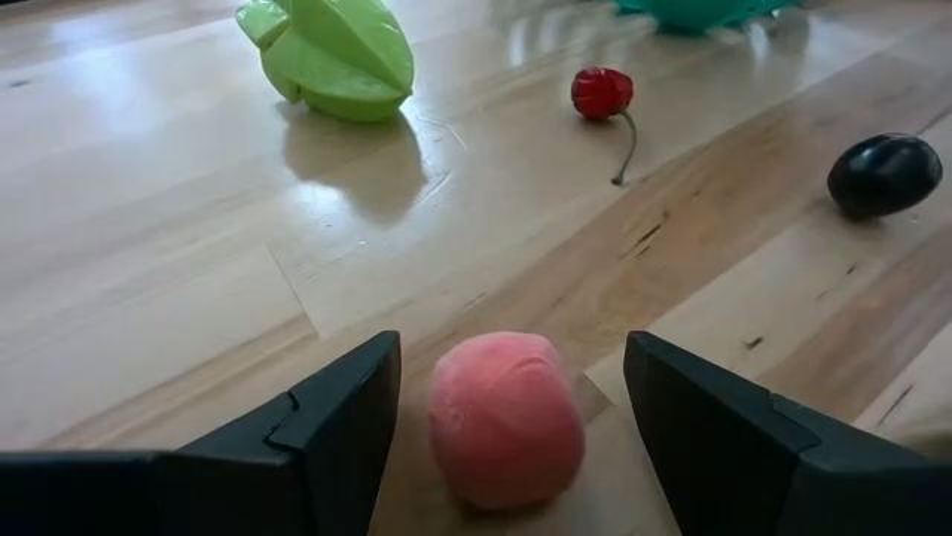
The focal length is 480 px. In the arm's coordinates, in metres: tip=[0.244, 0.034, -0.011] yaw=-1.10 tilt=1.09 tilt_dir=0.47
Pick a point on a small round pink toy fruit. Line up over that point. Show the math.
Small round pink toy fruit: pixel (506, 420)
Going straight down, the gripper lands at: (521, 375)
Offset right in the picture ≈ -0.006 m
Offset up in the picture ≈ -0.024 m
Picture right, in the arm's axes = (cos(yaw), sin(yaw)) = (cos(-1.10), sin(-1.10)) = (0.454, -0.891)
Picture up, in the arm's axes = (-sin(yaw), cos(yaw)) = (0.891, 0.454)
Move = offset right × picture right + offset up × picture up = -0.006 × (0.454, -0.891) + (-0.024) × (0.891, 0.454) = (-0.024, -0.006) m
New position = tip + move = (0.244, 0.034) + (-0.024, -0.006) = (0.220, 0.028) m
Length of the move = √((-0.024)² + (-0.006)²) = 0.025 m
Already lined up (within 0.02 m)? 0.025 ≥ 0.02, so no
